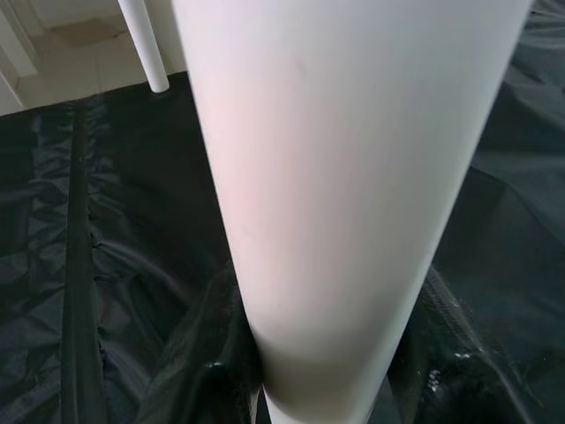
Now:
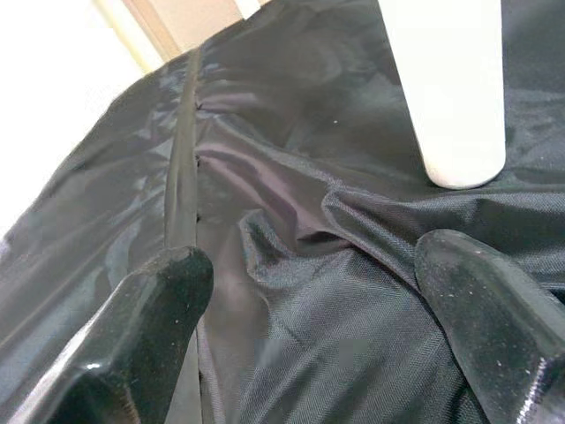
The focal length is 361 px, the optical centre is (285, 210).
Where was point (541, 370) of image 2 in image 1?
out of view
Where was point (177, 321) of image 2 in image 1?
on the gripper
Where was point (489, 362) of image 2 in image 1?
on the gripper
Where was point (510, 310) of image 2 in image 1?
on the gripper
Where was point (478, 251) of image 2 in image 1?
on the gripper
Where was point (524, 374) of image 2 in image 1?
on the gripper
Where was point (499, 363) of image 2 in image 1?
on the gripper
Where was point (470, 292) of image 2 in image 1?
on the gripper
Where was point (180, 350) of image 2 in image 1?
on the gripper
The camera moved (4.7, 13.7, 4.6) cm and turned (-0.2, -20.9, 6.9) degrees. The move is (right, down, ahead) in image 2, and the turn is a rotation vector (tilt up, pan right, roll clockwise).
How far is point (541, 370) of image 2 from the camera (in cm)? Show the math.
Match in image 1: out of view, so can't triangulate
Estimated depth ≈ 5.7 cm
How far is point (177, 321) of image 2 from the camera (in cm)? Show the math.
Match in image 1: it moves with the camera, so can't triangulate
Estimated depth ≈ 7.8 cm
